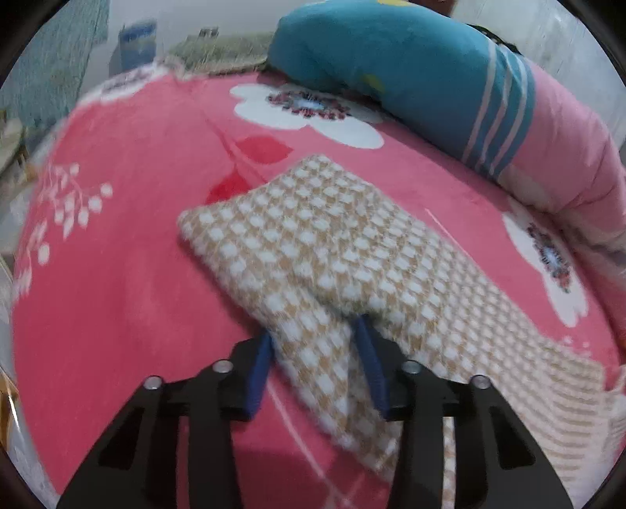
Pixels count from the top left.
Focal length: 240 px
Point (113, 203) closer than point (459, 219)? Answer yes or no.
Yes

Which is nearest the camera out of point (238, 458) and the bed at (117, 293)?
Point (238, 458)

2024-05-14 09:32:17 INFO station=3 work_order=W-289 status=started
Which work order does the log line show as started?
The log line shows work order W-289 as started.

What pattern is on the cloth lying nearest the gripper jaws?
Beige and white checks

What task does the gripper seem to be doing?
Handling or folding a cloth

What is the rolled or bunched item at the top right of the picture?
A blue and pink blanket or bedding

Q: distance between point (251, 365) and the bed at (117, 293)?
About 0.087 m

